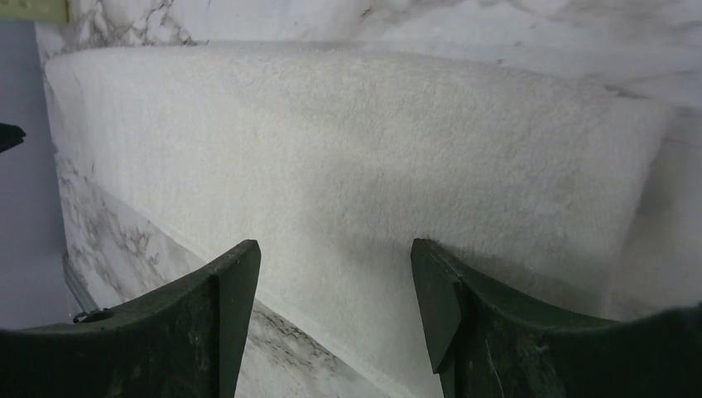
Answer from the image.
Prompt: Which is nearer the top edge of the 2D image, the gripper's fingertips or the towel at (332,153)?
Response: the towel at (332,153)

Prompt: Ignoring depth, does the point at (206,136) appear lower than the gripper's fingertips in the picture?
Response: no

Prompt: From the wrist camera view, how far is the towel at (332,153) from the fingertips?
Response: 4.8 cm

